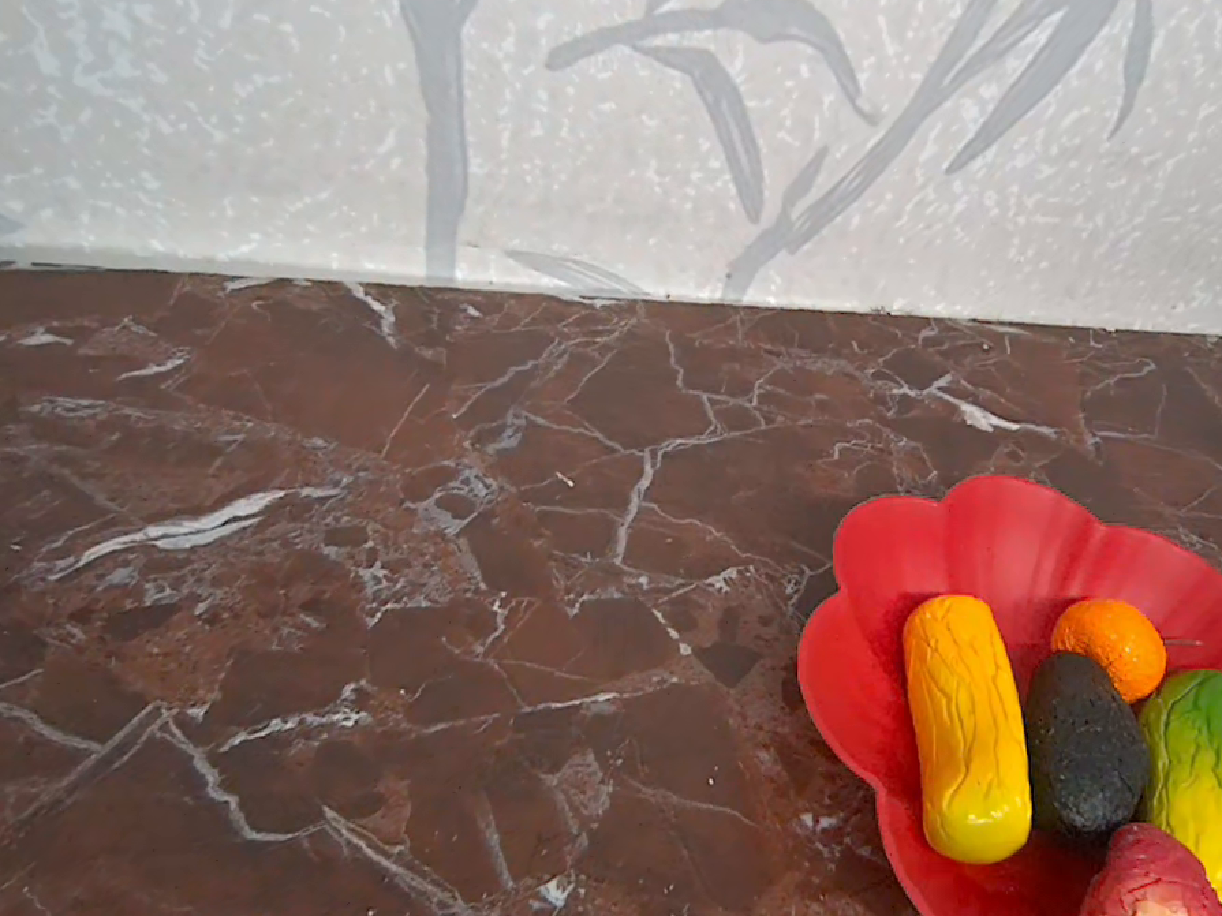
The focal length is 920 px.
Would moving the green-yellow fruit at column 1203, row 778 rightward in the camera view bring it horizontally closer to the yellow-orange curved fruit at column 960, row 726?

No.

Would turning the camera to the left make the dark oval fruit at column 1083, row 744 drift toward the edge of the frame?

Yes.

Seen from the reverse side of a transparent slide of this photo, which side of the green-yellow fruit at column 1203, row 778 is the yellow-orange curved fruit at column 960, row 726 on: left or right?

Right.

